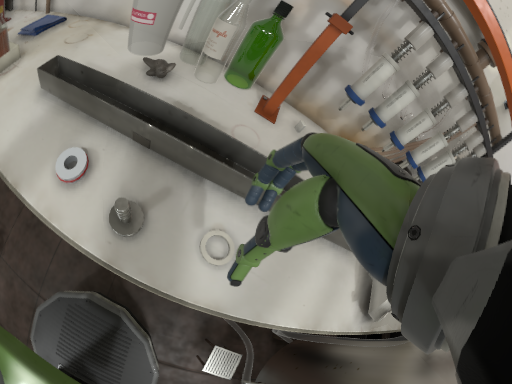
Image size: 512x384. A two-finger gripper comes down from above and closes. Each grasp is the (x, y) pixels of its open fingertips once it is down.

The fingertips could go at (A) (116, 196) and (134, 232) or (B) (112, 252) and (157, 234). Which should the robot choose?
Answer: A

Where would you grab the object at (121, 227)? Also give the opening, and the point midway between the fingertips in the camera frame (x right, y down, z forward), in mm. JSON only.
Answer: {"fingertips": [[113, 233], [137, 197]], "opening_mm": 56, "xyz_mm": [-159, 28, 200]}

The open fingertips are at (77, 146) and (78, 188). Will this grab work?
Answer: Yes

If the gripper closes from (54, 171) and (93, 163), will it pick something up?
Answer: Yes

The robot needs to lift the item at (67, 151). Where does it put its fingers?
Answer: [[52, 181], [93, 154]]

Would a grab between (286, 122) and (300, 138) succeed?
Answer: No

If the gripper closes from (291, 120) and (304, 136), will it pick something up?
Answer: Yes

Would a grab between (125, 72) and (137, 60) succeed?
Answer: No

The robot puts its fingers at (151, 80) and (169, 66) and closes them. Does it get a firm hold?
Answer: Yes

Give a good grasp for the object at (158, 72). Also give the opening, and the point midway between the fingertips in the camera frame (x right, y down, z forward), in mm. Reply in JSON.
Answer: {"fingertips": [[145, 77], [177, 70]], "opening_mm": 87, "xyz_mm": [-211, -267, 349]}

